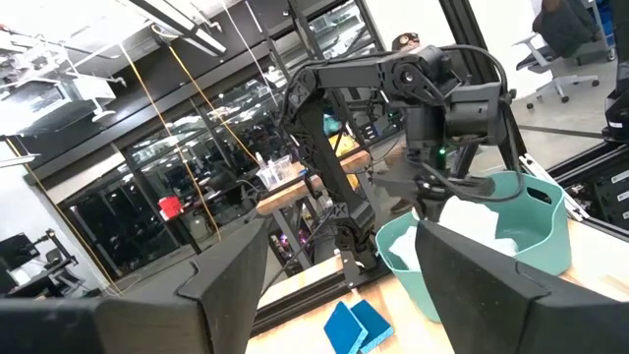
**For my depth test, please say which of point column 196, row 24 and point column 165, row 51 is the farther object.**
point column 165, row 51

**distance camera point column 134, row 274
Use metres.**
4.69 metres

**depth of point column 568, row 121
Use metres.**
2.83 metres

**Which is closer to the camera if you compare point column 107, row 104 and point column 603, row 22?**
point column 603, row 22

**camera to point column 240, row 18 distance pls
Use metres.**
4.03 metres

